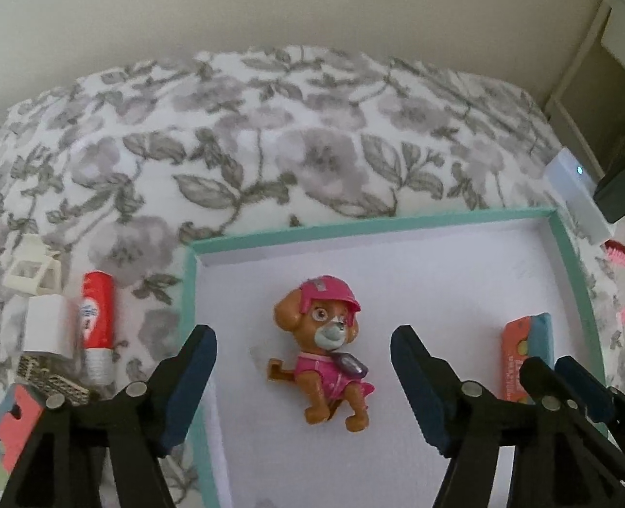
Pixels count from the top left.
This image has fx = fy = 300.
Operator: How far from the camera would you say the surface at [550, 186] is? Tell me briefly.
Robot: It's roughly 0.248 m from the lens.
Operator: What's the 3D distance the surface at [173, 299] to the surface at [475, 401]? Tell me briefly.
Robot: 0.176 m or so.
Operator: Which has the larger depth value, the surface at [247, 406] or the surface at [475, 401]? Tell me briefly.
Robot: The surface at [247, 406] is more distant.
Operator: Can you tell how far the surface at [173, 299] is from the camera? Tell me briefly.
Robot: I'd say 0.178 m.
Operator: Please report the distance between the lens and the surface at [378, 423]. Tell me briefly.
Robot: It's about 0.152 m away.
